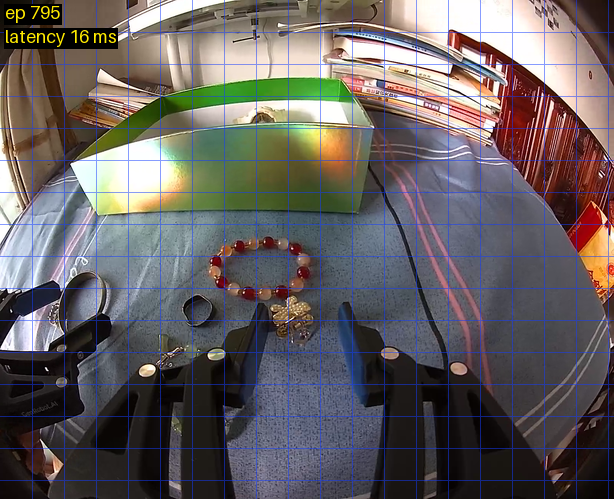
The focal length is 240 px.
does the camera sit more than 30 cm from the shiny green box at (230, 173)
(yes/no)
No

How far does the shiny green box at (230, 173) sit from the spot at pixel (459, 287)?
Around 18.1 cm

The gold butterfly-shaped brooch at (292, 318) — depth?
Around 11.8 cm

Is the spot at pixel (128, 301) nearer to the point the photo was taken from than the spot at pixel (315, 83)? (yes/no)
Yes

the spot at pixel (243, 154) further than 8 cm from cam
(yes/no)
Yes

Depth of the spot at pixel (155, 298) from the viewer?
Around 13.5 cm

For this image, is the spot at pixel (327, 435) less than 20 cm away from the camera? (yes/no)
Yes

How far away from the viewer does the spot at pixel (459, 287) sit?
Around 13.8 cm

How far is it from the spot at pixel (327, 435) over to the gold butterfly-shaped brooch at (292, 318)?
Around 6.4 cm

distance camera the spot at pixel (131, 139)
Around 22.4 cm

